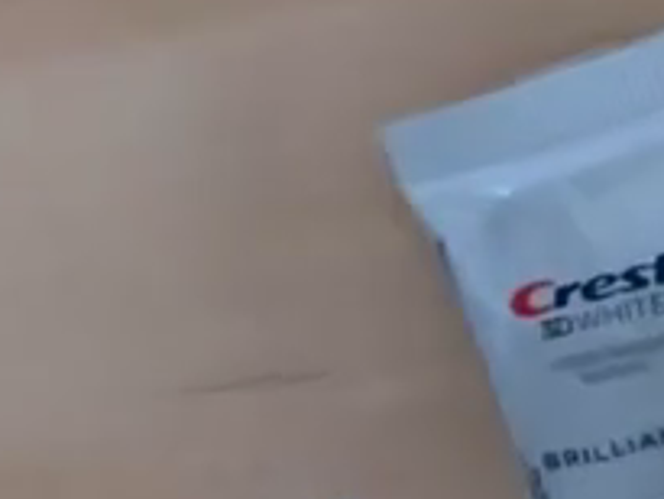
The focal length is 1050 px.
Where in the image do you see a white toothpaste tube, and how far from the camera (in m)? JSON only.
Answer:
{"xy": [623, 374], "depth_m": 0.105}

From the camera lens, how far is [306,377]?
135 mm

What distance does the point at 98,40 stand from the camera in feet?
0.421

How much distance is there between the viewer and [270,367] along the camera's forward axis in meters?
0.135

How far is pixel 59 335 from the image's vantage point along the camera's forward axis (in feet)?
0.464

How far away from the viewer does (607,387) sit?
0.346ft

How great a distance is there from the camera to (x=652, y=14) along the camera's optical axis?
11.3cm

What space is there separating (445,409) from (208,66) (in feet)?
0.165

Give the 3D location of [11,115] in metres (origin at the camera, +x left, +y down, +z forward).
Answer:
(0.038, -0.016, 0.134)

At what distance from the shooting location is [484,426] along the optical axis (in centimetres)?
13.1

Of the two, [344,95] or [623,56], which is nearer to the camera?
[623,56]

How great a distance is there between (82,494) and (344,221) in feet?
0.185

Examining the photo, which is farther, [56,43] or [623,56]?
[56,43]

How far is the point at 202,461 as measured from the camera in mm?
142

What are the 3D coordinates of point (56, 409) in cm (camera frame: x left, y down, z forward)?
(3.7, 2.2, 14.5)

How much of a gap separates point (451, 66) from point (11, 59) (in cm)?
5.3

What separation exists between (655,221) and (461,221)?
0.76 inches
